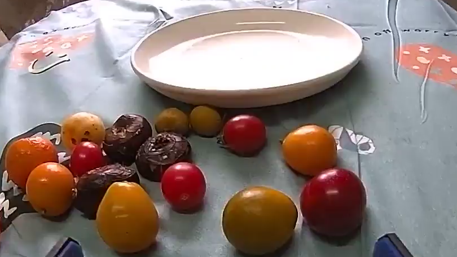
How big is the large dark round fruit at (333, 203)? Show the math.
Actual size ≈ 3.9 cm
Edge pixels: (333, 168), (333, 236)
Size in the image = 236 - 168 = 68 px
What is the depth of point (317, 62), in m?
0.368
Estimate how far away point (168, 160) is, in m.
0.245
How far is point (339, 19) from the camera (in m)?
0.463
